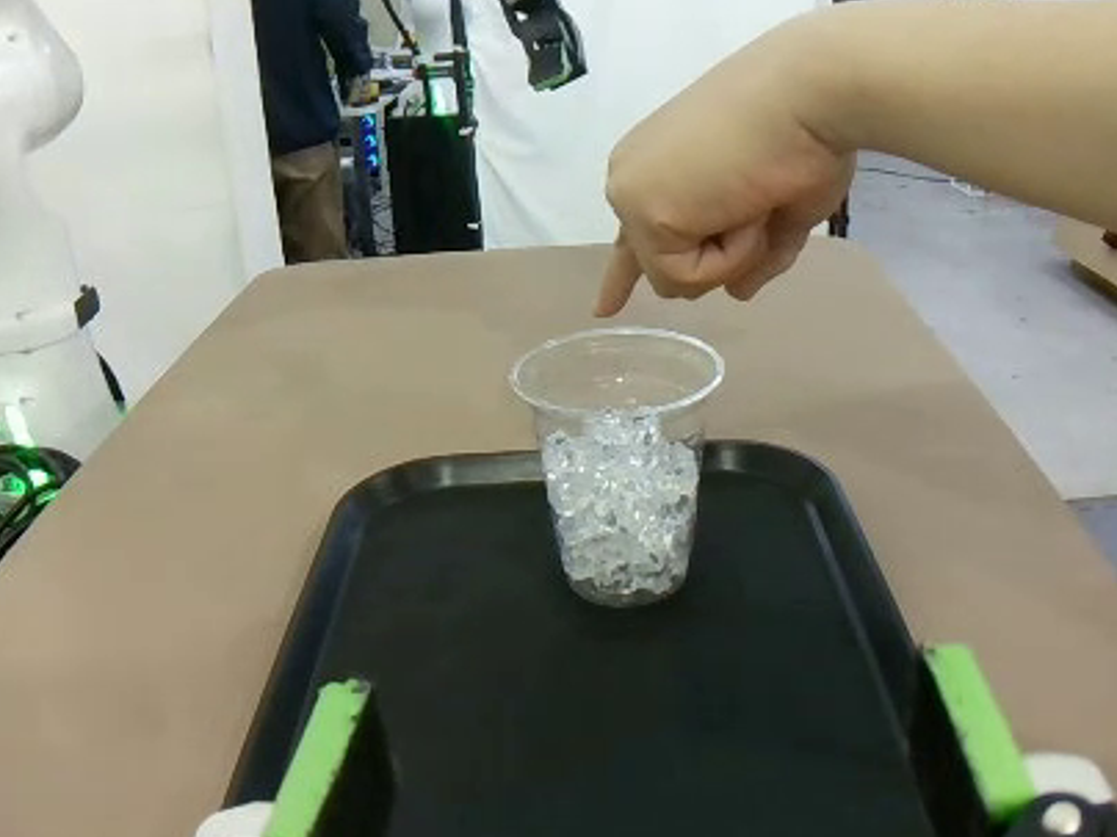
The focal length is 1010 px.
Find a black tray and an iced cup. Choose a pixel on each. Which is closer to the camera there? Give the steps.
Black tray: at (709, 788), depth ≈ 32.3 cm
Iced cup: at (584, 374), depth ≈ 43.9 cm
Comparison: 32.3 < 43.9
Closer: black tray
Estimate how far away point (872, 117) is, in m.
0.313
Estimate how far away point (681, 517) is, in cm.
41.5
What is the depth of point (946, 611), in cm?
39.2
